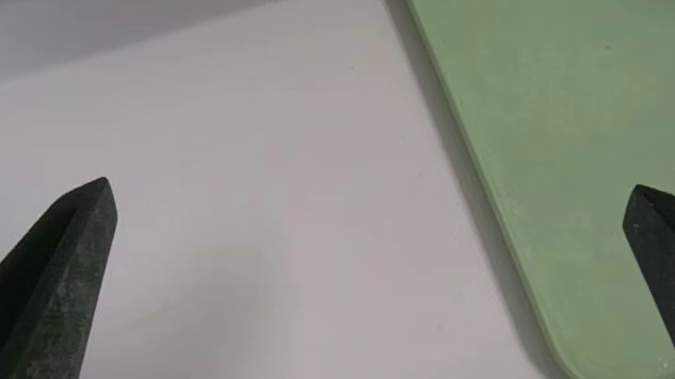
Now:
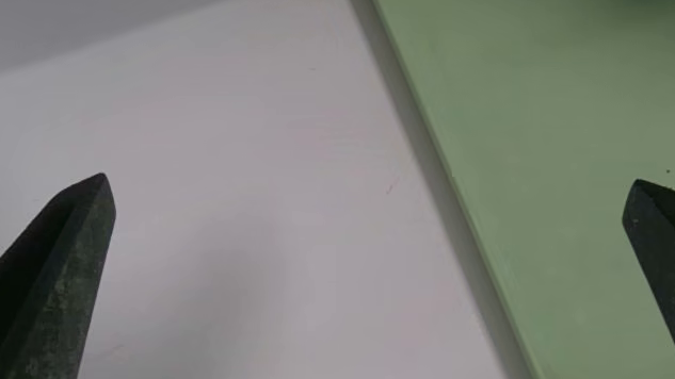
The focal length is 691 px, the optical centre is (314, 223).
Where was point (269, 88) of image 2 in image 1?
[312, 83]
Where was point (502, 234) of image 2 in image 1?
[526, 221]
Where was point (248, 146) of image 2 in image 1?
[292, 134]
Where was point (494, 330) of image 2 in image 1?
[517, 309]
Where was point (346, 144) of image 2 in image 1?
[381, 135]
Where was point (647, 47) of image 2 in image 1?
[665, 55]
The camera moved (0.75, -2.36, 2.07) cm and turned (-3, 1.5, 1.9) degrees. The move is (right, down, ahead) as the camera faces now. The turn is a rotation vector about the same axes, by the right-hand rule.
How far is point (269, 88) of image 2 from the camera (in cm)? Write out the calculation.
Match in image 1: (312, 83)
Lens distortion: small
Corrected for the turn = (312, 83) rotated by (3, -1.5, -1.9) degrees = (288, 45)
Shift in y = 45 − 88 = -43 px
Pixels from centre = 45 − 223 = -178 px
Depth = (focal length × move down − pixels from centre × move ahead) / shift = (691 × (-2.36) − (-178) × 2.07) / (-43) = (-1630.76 − (-368.46)) / (-43) = -1262.3 / (-43) = 29.4 cm
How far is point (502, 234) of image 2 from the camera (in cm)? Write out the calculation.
Match in image 1: (526, 221)
Lens distortion: small
Corrected for the turn = (526, 221) rotated by (3, -1.5, -1.9) degrees = (506, 178)
Shift in y = 178 − 234 = -56 px
Pixels from centre = 178 − 223 = -45 px
Depth = (focal length × move down − pixels from centre × move ahead) / shift = (691 × (-2.36) − (-45) × 2.07) / (-56) = (-1630.76 − (-93.15)) / (-56) = -1537.61 / (-56) = 27.5 cm
